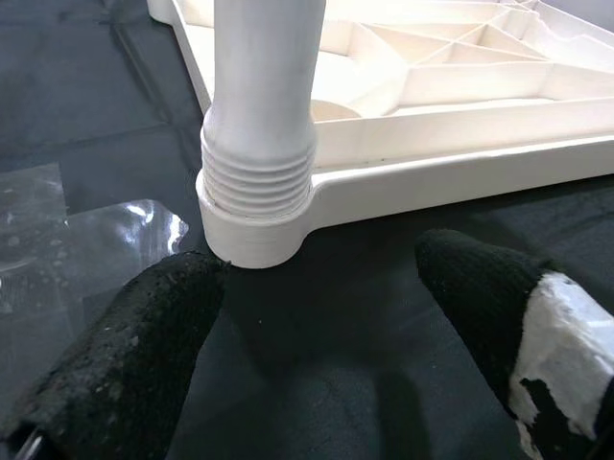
Q1. Depth reading at the surface at column 324, row 353?
A1. 15.5 cm.

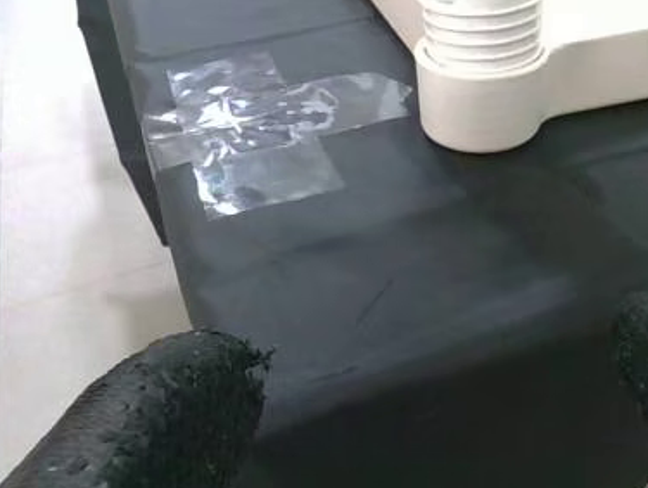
Q2. Depth reading at the surface at column 266, row 293?
A2. 22.7 cm.

